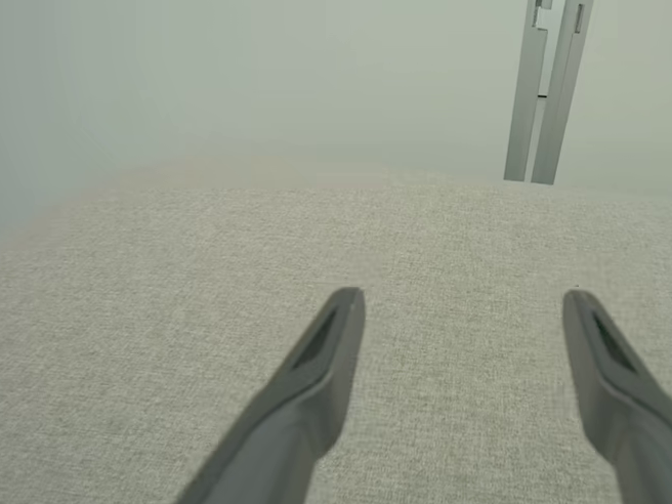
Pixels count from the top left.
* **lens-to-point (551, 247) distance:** 32.9 centimeters.
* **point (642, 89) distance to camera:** 62.4 centimeters.
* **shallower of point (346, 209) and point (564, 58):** Point (346, 209).
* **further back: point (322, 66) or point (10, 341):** Point (322, 66).
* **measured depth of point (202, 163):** 51.6 centimeters.
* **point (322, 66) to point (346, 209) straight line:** 40.2 centimeters.
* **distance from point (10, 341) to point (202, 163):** 26.2 centimeters.
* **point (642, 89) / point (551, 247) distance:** 45.8 centimeters.
